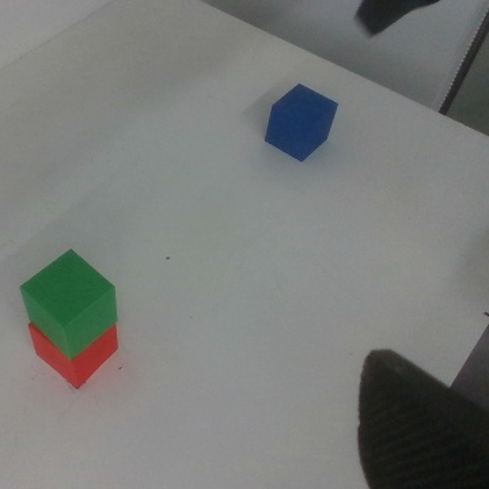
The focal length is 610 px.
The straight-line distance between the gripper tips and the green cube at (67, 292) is 33.5 cm.
